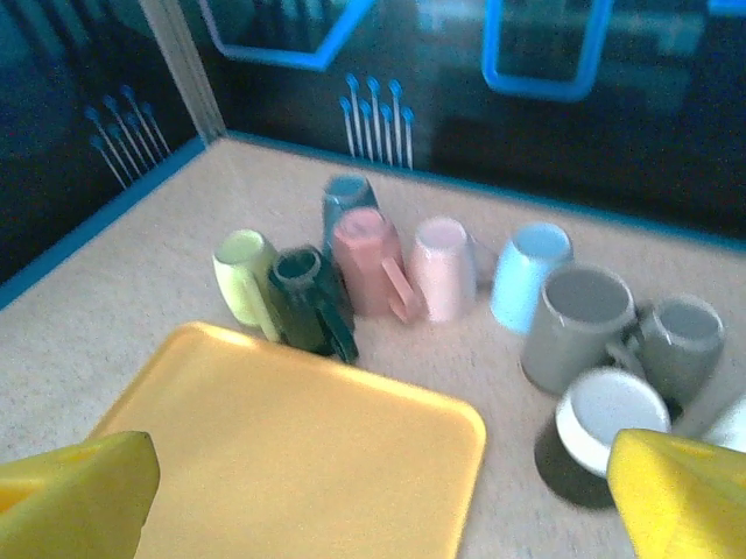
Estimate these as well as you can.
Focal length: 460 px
Looking at the image, the pale green mug is positioned relative to the tray @ (x=296, y=453) in this vertical direction: up.
To be horizontally centred in the photo, the pale green mug would need to move right.
With respect to the tray @ (x=296, y=453), the fingertips show up on the right side of the frame.
